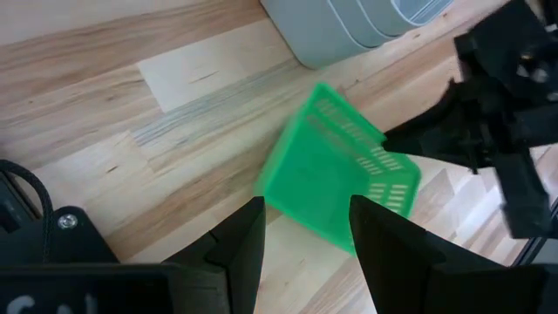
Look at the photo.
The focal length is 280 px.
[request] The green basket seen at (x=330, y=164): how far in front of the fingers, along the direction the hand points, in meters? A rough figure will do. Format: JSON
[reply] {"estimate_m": 0.18}
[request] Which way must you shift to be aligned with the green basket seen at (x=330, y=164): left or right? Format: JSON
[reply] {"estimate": "right"}
